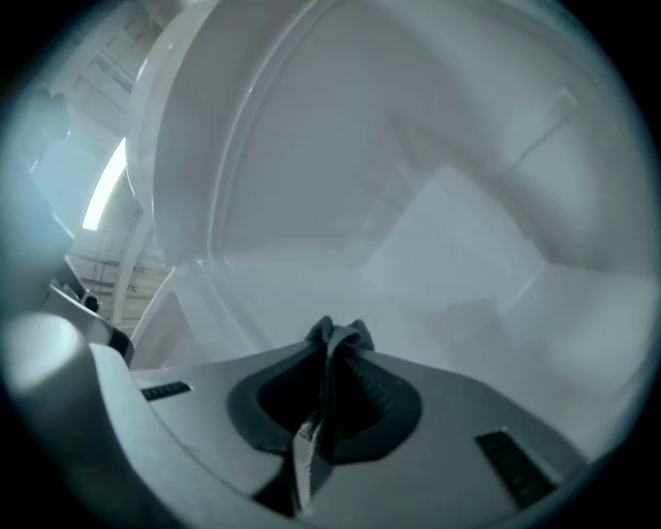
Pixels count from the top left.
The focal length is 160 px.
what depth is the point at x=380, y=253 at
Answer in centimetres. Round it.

21 cm

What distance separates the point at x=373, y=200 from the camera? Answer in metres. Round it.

0.20 m

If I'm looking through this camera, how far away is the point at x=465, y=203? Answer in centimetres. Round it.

14 cm

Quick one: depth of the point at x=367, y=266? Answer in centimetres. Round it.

22 cm

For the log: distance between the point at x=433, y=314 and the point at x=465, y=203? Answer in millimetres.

146 mm

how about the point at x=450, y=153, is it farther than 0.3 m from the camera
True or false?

false

